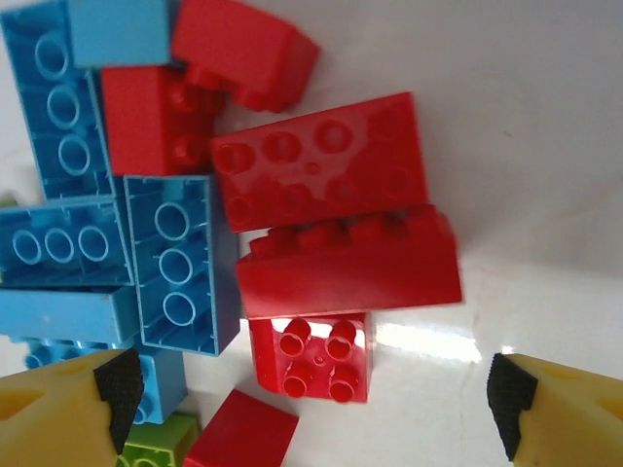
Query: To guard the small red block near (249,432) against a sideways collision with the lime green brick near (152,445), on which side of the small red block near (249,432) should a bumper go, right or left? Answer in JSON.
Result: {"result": "left"}
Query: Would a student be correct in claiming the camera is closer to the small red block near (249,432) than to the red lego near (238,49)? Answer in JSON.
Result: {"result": "no"}
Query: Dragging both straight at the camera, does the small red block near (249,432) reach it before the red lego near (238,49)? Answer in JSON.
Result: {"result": "no"}
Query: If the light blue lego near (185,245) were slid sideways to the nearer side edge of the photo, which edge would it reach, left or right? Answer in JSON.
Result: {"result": "left"}
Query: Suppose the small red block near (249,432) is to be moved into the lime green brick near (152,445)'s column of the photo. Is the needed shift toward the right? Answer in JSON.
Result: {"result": "no"}
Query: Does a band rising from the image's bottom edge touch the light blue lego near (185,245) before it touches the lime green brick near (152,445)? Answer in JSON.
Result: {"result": "no"}
